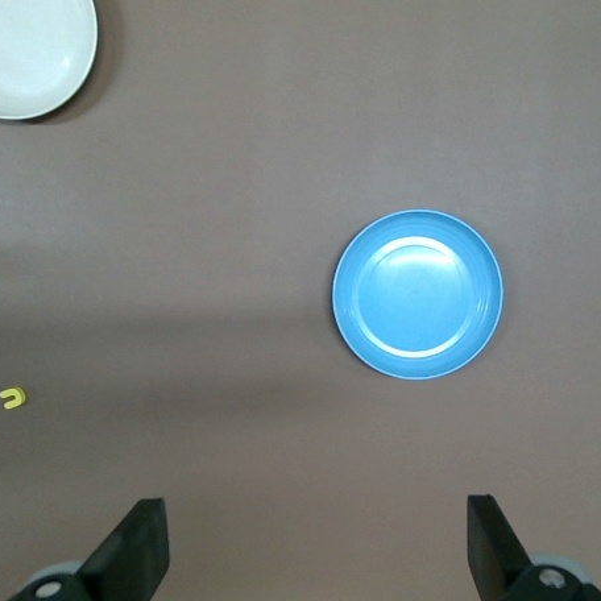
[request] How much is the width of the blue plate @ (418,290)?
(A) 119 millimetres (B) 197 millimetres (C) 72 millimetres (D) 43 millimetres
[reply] (B) 197 millimetres
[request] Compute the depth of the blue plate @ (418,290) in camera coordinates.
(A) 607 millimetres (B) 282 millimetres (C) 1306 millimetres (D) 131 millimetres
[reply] (A) 607 millimetres
